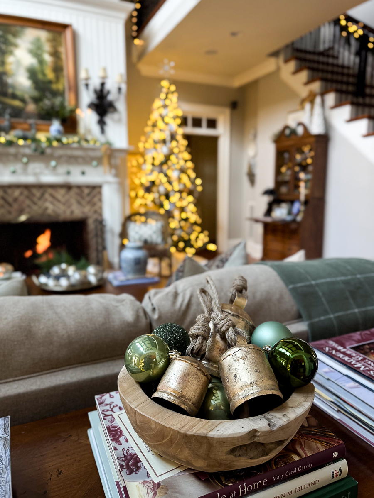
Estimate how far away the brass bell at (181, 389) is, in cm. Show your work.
Opposite edges: (195, 358), (169, 409)
Physical size ≈ 7.1 cm
Size in pixels = √((195 − 169)² + (409 − 358)²) = 57 px
Focal length ≈ 350 px
Depth = focal length × physical size ÷ size in pixels = 350 × 7.1 ÷ 57 = 43.6 cm
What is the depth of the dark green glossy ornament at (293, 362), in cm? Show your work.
Opposite edges: (293, 337), (293, 387)
Physical size ≈ 6.5 cm
Size in pixels = 387 − 337 = 50 px
Depth = focal length × physical size ÷ size in pixels = 350 × 6.5 ÷ 50 = 45.5 cm
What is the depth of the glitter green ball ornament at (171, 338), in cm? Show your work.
Opposite edges: (155, 329), (185, 354)
Physical size ≈ 6.5 cm
Size in pixels = √((185 − 155)² + (354 − 329)²) = 39 px
Depth = focal length × physical size ÷ size in pixels = 350 × 6.5 ÷ 39 = 58.3 cm
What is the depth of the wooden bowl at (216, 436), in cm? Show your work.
Opposite edges: (117, 387), (311, 404)
Physical size ≈ 22.0 cm
Size in pixels = √((311 − 117)² + (404 − 387)²) = 195 px
Depth = focal length × physical size ÷ size in pixels = 350 × 22.0 ÷ 195 = 39.5 cm
